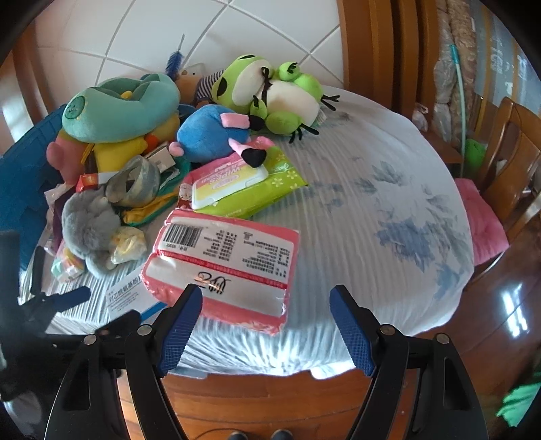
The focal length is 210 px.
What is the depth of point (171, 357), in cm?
6.7
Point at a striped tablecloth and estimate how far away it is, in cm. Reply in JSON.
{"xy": [372, 210], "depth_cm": 23.3}
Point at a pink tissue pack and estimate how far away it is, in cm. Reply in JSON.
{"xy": [223, 264], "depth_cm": 14.0}
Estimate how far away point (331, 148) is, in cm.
32.8
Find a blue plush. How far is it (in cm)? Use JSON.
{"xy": [213, 134], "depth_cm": 24.6}
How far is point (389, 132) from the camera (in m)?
0.348
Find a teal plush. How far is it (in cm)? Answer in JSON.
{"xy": [118, 112], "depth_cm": 24.0}
